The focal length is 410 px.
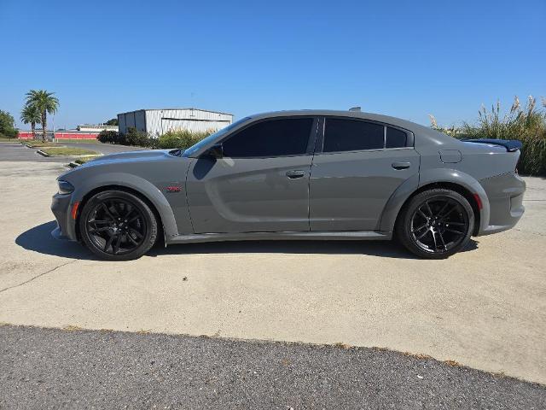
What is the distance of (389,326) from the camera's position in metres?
2.88

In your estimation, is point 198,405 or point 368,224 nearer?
point 198,405

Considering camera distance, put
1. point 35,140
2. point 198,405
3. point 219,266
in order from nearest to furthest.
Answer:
point 198,405, point 219,266, point 35,140

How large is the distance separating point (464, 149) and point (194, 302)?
3.12 meters

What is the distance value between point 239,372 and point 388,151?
2805 millimetres

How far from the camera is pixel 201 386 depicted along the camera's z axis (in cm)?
223

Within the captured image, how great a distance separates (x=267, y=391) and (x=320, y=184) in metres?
2.36

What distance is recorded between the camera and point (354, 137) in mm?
4293

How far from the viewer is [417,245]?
425 cm

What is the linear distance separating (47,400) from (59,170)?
42.5ft

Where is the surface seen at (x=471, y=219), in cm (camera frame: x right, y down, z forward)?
(204, 15, 420)

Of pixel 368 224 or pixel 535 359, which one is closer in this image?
pixel 535 359

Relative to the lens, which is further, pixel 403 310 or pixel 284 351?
pixel 403 310

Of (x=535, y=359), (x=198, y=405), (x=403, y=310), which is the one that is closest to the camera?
(x=198, y=405)

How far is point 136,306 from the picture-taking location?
320 centimetres

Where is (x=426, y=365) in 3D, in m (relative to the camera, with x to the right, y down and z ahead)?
(0.91, 0.95, 2.43)

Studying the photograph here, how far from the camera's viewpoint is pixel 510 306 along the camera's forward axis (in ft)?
10.5

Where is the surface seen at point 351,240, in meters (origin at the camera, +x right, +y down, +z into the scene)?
(0.88, 0.39, 4.54)

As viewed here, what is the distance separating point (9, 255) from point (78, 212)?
999 mm

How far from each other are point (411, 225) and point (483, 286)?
92 cm

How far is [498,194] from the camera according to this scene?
4238 mm

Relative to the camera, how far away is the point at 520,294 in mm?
3422

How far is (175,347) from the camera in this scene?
262cm
